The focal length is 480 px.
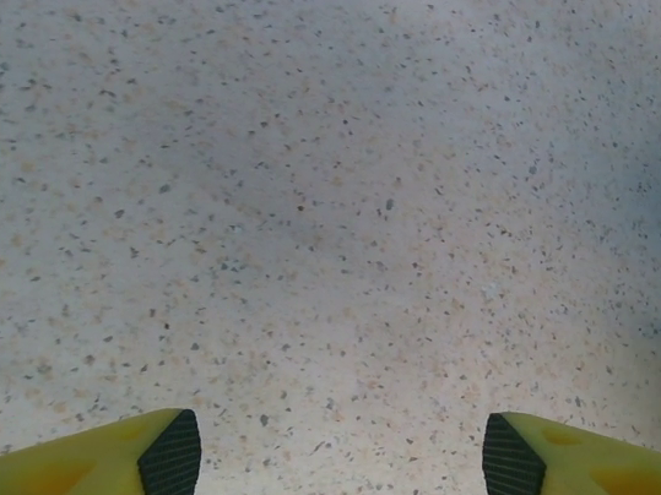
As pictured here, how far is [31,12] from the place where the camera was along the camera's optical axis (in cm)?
18.0

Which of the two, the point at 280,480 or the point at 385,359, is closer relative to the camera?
the point at 280,480

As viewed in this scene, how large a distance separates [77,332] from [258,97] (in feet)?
0.380

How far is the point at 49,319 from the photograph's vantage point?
0.543 feet

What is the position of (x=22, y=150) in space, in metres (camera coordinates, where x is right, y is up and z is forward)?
(-0.110, 0.035, 0.171)

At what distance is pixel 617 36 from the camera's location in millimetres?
281

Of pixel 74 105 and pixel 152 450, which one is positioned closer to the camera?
pixel 152 450

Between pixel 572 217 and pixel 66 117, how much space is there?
0.238 meters

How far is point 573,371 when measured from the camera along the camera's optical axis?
23.3 centimetres

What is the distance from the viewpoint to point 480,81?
0.243 m

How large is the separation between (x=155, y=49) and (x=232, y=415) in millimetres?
148

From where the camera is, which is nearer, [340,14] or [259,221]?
[259,221]

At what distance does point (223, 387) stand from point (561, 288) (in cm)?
17.1

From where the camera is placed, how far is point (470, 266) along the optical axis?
0.224 m

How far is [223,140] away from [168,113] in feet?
0.077

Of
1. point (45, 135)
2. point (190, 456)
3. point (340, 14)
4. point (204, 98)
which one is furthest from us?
point (340, 14)

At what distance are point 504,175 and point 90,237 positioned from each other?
0.189m

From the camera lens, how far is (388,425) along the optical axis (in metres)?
0.198

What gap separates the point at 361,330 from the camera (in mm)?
201

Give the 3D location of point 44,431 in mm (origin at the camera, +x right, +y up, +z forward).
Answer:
(-97, -63, 160)

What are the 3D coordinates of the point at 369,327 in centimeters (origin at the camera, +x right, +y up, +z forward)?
(1.7, -3.4, 20.3)

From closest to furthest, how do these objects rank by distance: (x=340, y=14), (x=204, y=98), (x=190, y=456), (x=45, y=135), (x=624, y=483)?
1. (x=624, y=483)
2. (x=190, y=456)
3. (x=45, y=135)
4. (x=204, y=98)
5. (x=340, y=14)

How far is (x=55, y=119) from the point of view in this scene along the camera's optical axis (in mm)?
176
